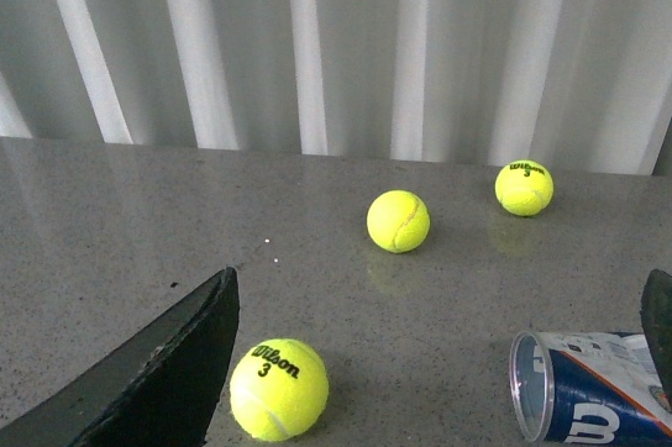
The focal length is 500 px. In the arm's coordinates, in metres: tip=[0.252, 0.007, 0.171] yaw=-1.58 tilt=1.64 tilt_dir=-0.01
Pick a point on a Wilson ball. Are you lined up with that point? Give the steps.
Wilson ball: pixel (279, 388)
Spot straight below the gripper: below the image
Offset right in the image ≈ -0.075 m
Offset up in the image ≈ 0.146 m
Image right, in the arm's axes = (cos(yaw), sin(yaw)) = (cos(-1.58), sin(-1.58)) = (-0.009, -1.000)
Image up, in the arm's axes = (-sin(yaw), cos(yaw)) = (1.000, -0.009)
Move = offset right · image right + offset up · image up = -0.075 · (-0.009, -1.000) + 0.146 · (1.000, -0.009) = (0.147, 0.074) m
Target = tip + move = (0.252, 0.007) + (0.147, 0.074) = (0.399, 0.081) m
Length of the move = √(0.147² + 0.074²) = 0.165 m
Lined up (within 0.02 m)? 0.165 ≥ 0.02, so no
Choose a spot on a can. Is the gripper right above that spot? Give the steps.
Can: pixel (596, 387)
Spot straight below the gripper: below the image
Offset right in the image ≈ 0.125 m
Offset up in the image ≈ 0.139 m
Image right, in the arm's axes = (cos(yaw), sin(yaw)) = (cos(-1.58), sin(-1.58)) = (-0.009, -1.000)
Image up, in the arm's axes = (-sin(yaw), cos(yaw)) = (1.000, -0.009)
Move = offset right · image right + offset up · image up = 0.125 · (-0.009, -1.000) + 0.139 · (1.000, -0.009) = (0.138, -0.126) m
Target = tip + move = (0.252, 0.007) + (0.138, -0.126) = (0.390, -0.119) m
Length of the move = √(0.138² + (-0.126)²) = 0.187 m
Lined up (within 0.02 m)? 0.187 ≥ 0.02, so no
